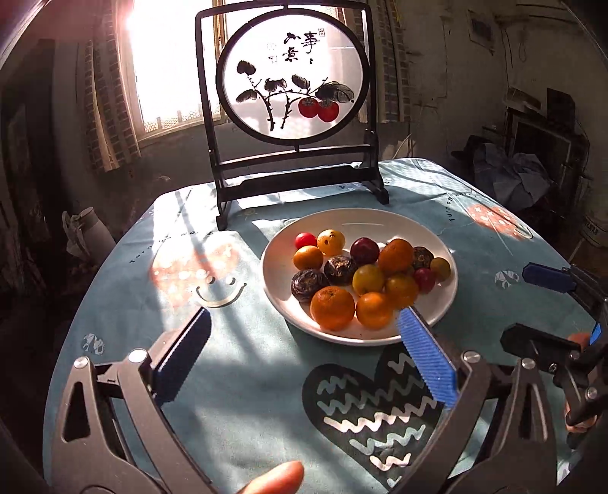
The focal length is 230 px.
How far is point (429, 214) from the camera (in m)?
0.413
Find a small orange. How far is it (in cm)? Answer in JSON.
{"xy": [307, 256], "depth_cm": 29.9}
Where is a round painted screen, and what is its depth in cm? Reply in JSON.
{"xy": [292, 72], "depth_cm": 36.7}
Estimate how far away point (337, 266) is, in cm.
28.4
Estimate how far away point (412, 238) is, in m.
0.345
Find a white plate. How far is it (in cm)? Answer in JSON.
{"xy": [448, 300], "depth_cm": 21.7}
